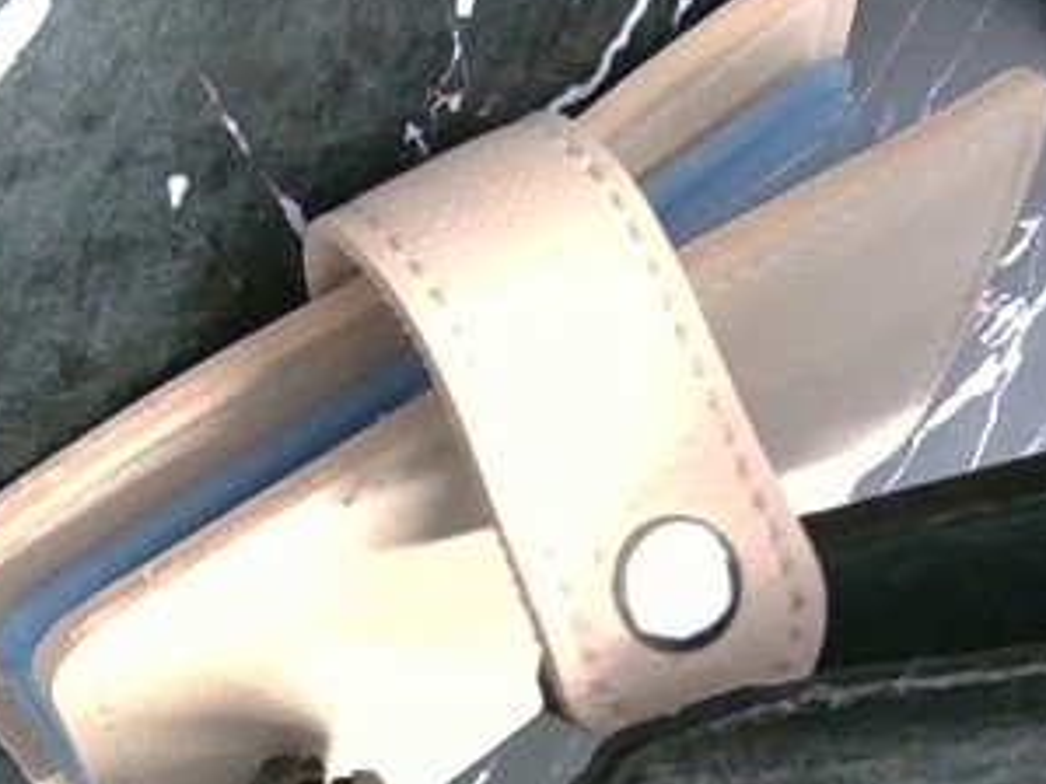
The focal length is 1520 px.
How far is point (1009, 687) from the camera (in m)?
0.097
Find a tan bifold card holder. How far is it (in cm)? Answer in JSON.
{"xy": [372, 547], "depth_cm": 12.6}
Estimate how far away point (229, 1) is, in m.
0.099
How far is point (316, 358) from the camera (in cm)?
12.3
